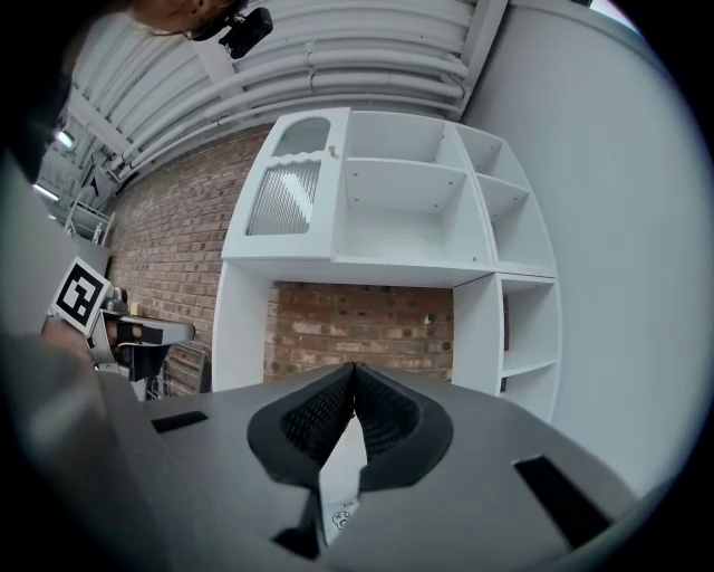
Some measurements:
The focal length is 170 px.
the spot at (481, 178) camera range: 16.5 inches
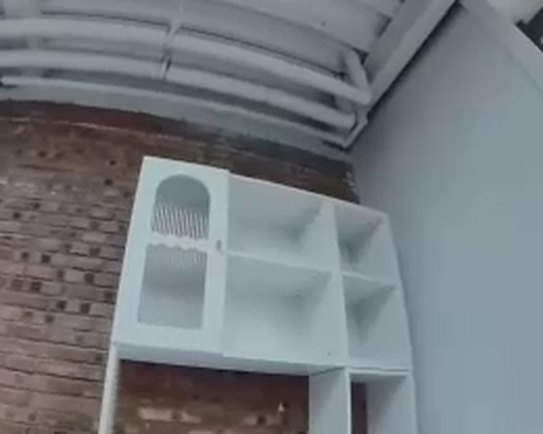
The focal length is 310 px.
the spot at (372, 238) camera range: 54.6 inches
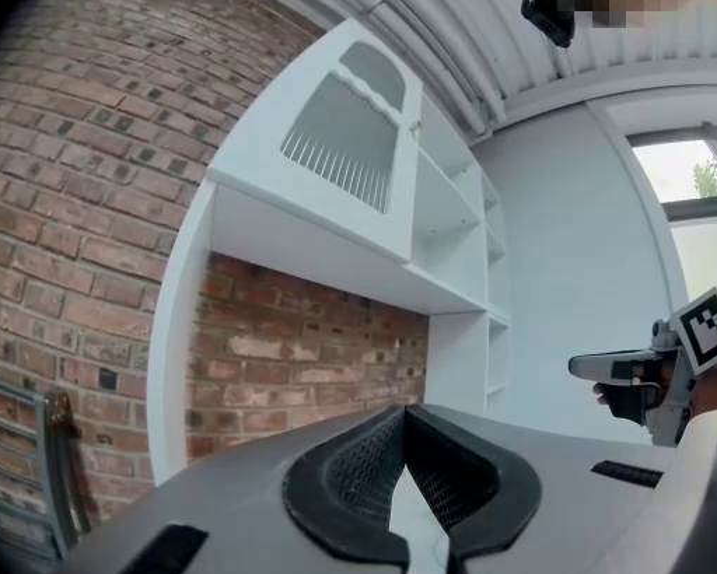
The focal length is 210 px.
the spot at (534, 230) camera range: 32.4 inches
